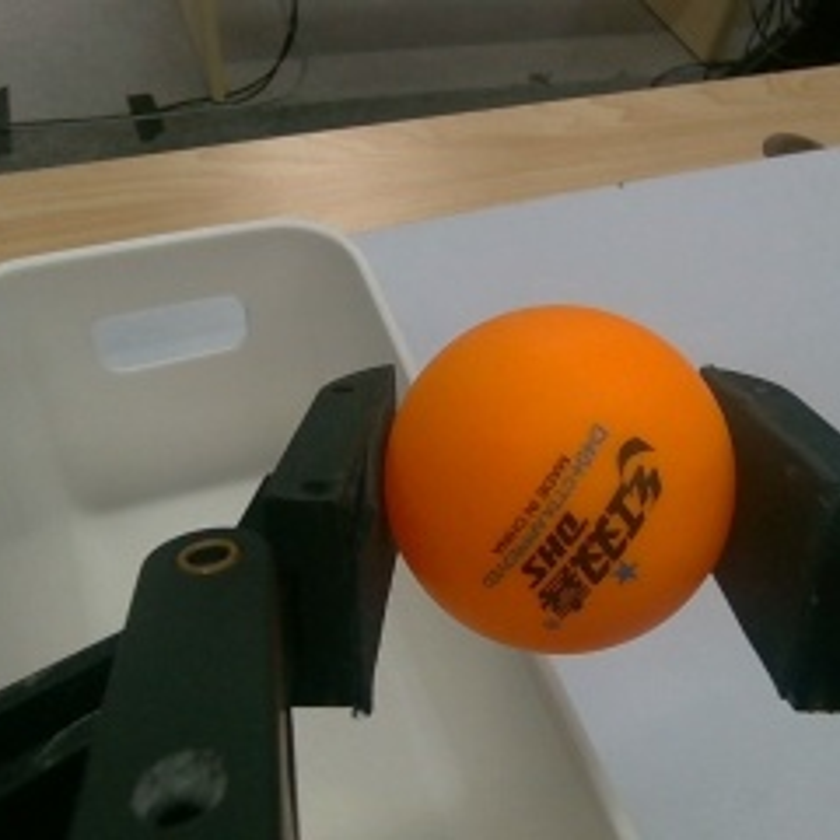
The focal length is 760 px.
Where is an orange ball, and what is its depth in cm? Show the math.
Location: (558, 446)
Edges: (437, 357), (680, 599)
Span in pixels = sqrt((680 - 437)**2 + (599 - 357)**2) = 343 px
Physical span ~ 4.0 cm
Distance from the camera = focal length * physical span / span in pixels = 760 * 4.0 / 343 = 8.9 cm
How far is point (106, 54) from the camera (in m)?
1.577
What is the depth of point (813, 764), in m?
0.233
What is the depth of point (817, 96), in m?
0.510
